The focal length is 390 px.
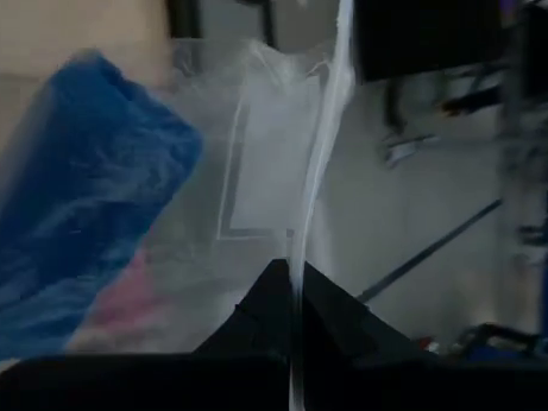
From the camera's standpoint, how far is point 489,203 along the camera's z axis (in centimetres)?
370.6

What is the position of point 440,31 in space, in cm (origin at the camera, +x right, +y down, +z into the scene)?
(69.9, -73.5, 167.0)

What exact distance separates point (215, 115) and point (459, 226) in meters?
3.239

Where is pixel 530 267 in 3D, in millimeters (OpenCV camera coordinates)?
(2738, 669, 4280)

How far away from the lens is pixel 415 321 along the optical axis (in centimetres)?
266.1

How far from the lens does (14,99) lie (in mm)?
207

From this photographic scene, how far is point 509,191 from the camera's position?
416.6cm

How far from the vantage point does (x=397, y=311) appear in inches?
96.43

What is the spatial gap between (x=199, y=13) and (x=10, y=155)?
0.525ft

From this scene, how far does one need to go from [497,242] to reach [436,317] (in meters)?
1.553

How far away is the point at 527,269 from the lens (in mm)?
4380

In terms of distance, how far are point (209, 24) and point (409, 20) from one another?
170.4 cm

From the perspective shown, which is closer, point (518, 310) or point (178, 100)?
point (178, 100)

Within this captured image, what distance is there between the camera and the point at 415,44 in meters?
1.747

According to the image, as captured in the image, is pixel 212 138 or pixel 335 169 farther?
pixel 335 169

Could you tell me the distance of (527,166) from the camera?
4.262 m

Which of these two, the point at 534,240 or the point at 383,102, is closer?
the point at 383,102

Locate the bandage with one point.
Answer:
[58,204]
